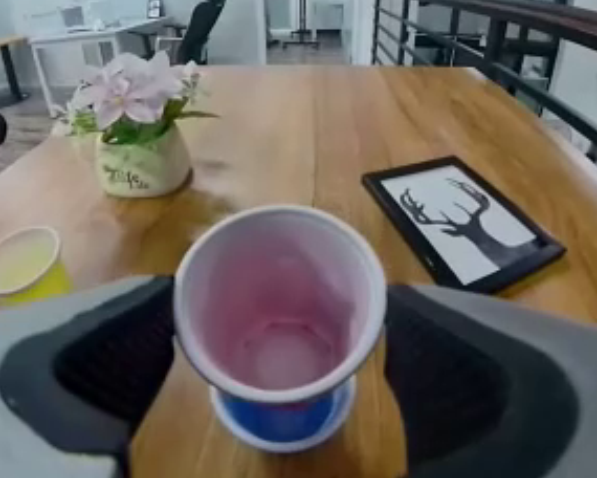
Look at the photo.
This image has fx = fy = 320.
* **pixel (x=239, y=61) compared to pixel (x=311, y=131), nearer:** Pixel (x=311, y=131).
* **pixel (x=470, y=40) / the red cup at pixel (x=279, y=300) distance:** 6941 millimeters.
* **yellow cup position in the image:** (x=24, y=261)
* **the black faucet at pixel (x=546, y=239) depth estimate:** Not found.
